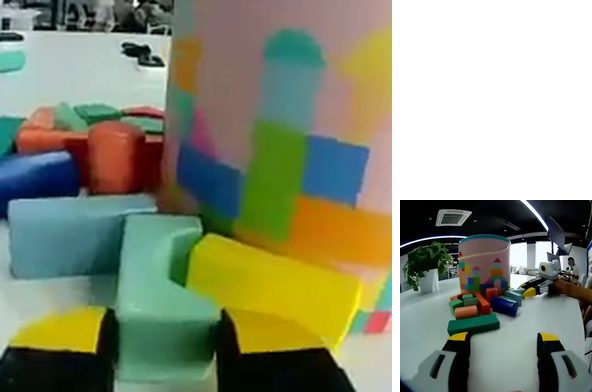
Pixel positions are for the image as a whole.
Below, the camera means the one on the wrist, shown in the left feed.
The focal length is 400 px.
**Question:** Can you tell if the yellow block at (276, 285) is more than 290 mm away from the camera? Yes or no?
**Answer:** no

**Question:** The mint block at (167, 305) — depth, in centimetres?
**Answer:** Depth: 10.9 cm.

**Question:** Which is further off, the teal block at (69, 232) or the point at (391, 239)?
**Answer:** Farther: the teal block at (69, 232)

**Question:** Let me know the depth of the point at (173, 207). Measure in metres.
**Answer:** Maybe 0.177 m.

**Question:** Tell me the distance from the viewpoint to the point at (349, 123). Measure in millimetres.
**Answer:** Its depth is about 114 mm.

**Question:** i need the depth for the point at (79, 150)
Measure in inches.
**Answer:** Roughly 8.5 in from the viewpoint.

